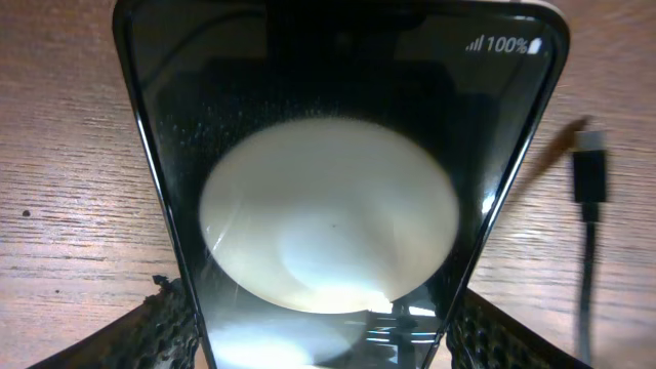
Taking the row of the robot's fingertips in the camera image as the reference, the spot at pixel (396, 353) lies below it.
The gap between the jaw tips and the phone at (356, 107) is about 5.9 cm.
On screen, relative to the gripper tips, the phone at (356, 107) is higher.
